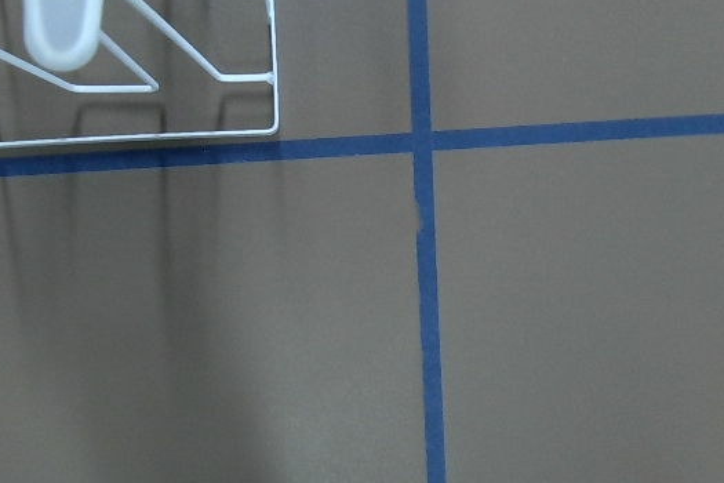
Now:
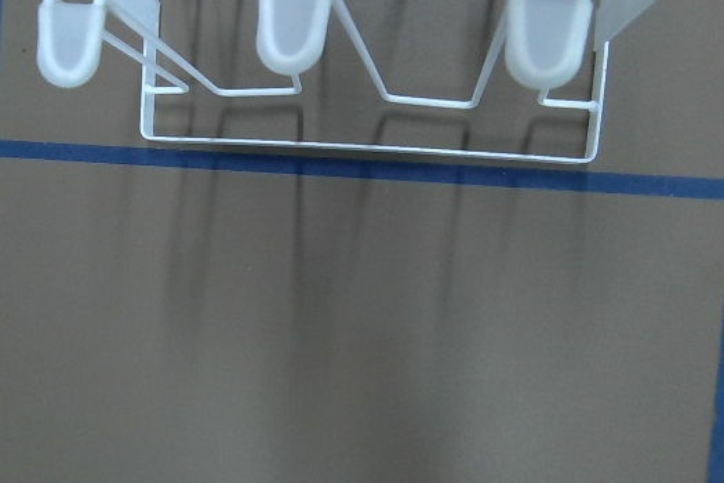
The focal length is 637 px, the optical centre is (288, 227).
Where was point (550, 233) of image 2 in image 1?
[255, 204]
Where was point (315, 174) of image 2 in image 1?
[19, 174]
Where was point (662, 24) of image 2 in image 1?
out of view
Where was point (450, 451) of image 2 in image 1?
[194, 428]
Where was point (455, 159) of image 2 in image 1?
[156, 143]
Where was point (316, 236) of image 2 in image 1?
[31, 237]
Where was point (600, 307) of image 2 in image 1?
[309, 267]
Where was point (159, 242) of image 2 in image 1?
out of view
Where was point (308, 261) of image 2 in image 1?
[26, 264]
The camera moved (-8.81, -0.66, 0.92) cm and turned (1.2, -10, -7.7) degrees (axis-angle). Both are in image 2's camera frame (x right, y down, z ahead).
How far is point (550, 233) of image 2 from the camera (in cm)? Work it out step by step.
Match in image 1: (255, 204)
Lens distortion: small
Without the rotation = (255, 204) rotated by (-1.2, 10, 7.7) degrees = (369, 221)
Parallax in x = 369 - 550 = -181 px
Pixels from centre = 369 - 288 = 81 px
Depth = (focal length * move right - pixels from centre * move ahead) / parallax = (637 * (-8.81) - 81 * 0.92) / (-181) = (-5611.97 - 74.52) / (-181) = -5686.49 / (-181) = 31.4 cm
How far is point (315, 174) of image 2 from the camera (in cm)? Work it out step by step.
Match in image 1: (19, 174)
Lens distortion: small
Without the rotation = (19, 174) rotated by (-1.2, 10, 7.7) degrees = (150, 164)
Parallax in x = 150 - 315 = -165 px
Pixels from centre = 150 - 288 = -138 px
Depth = (focal length * move right - pixels from centre * move ahead) / parallax = (637 * (-8.81) - (-138) * 0.92) / (-165) = (-5611.97 - (-126.96)) / (-165) = -5485.01 / (-165) = 33.2 cm
